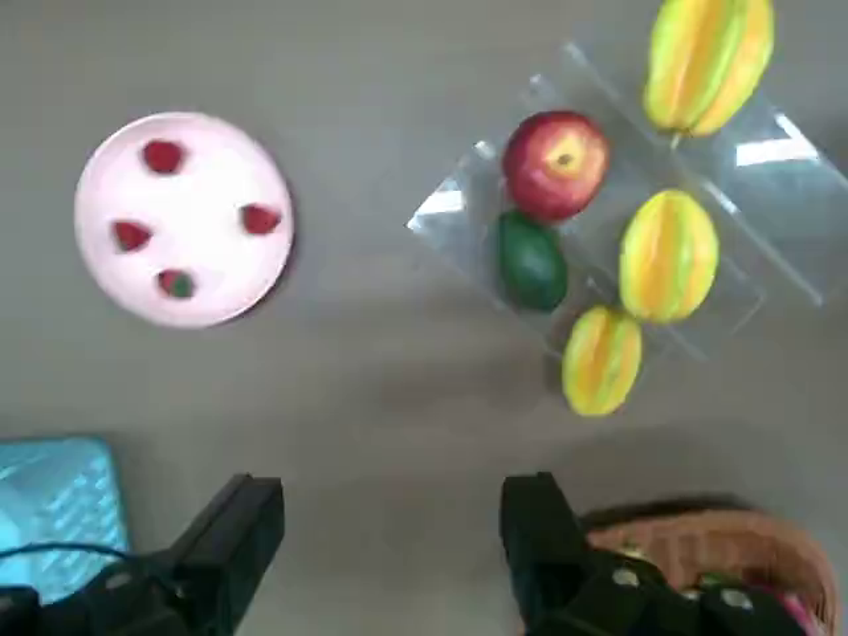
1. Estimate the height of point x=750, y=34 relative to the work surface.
21.1 centimeters
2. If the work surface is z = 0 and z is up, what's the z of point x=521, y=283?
7.9 centimeters
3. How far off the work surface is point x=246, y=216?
2.5 centimeters
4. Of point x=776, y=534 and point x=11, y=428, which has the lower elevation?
Point x=11, y=428
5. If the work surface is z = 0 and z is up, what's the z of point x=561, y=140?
16.0 centimeters
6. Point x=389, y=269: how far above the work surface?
0.0 centimeters
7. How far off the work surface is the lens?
52.9 centimeters
